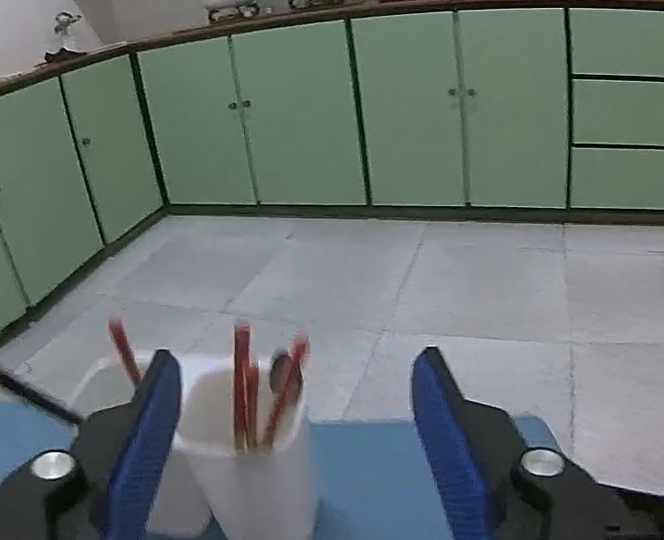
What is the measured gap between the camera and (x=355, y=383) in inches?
48.76

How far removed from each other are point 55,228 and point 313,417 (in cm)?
115.1

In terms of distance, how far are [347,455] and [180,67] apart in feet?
6.240

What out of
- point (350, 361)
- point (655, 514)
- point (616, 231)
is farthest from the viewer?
point (616, 231)

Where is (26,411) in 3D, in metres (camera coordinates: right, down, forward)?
(-0.308, 0.153, 0.478)

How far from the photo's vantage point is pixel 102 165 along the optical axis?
6.217ft

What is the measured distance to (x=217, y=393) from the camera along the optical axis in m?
0.326

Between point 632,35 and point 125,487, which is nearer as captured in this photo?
point 125,487

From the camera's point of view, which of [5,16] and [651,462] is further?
[5,16]

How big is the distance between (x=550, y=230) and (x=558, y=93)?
18.27 inches

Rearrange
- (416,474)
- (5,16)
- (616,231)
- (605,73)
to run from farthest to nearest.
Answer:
(5,16) > (616,231) > (605,73) > (416,474)

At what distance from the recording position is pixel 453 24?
5.126ft

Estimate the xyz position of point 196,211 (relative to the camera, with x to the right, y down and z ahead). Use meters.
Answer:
(-0.585, -0.248, 2.285)

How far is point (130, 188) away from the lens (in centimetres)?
206.7

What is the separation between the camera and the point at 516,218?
6.025ft

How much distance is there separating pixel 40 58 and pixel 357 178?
1562 millimetres

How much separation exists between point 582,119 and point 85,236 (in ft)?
5.840

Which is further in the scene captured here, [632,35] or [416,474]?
[632,35]

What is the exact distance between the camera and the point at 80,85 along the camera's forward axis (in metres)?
1.738

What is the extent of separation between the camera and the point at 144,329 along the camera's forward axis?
153.0 cm

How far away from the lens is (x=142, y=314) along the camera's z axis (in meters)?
1.608

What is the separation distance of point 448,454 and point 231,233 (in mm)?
2016

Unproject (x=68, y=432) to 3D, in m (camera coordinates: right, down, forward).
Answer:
(-0.245, 0.159, 0.452)
